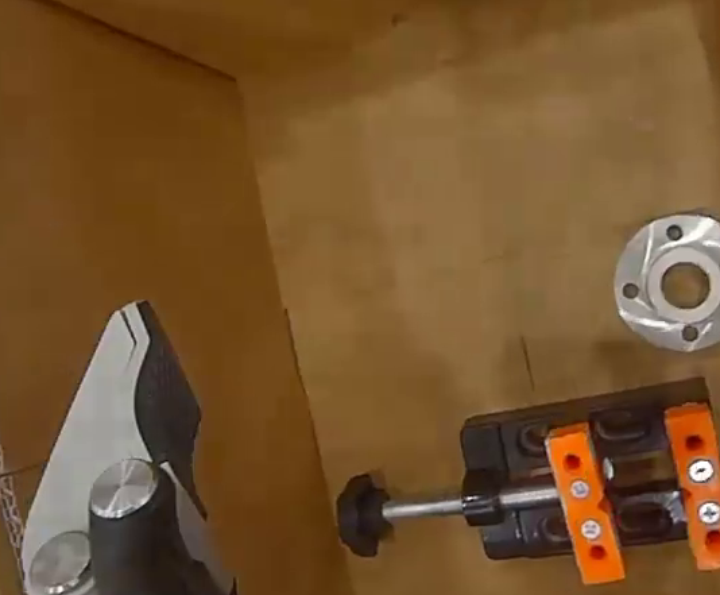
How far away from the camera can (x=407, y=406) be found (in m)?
0.305

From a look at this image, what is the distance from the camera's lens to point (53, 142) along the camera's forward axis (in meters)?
0.223

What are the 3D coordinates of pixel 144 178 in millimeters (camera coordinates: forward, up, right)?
(256, 41, -78)

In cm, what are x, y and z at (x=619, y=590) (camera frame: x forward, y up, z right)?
(27.5, -12.6, 10.8)

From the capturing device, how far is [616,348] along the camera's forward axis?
0.269 m

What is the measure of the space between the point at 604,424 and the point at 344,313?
0.411ft

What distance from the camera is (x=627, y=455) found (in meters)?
0.250

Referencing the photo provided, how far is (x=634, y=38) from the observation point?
25.2 cm

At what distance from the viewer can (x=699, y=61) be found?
24.3 centimetres

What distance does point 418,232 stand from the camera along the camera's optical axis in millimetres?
295

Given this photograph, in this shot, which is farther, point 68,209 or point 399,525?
point 399,525

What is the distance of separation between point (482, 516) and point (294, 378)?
4.12 inches

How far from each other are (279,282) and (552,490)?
0.498ft

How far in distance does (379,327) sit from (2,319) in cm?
14.9

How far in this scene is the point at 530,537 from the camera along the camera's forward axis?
0.269 meters

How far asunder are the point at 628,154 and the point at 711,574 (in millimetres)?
174

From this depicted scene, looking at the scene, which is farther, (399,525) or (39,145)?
(399,525)

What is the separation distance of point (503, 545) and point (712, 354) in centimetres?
11.5

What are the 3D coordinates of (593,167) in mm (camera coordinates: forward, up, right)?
(265, 51, 97)

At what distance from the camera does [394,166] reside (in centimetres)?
29.6
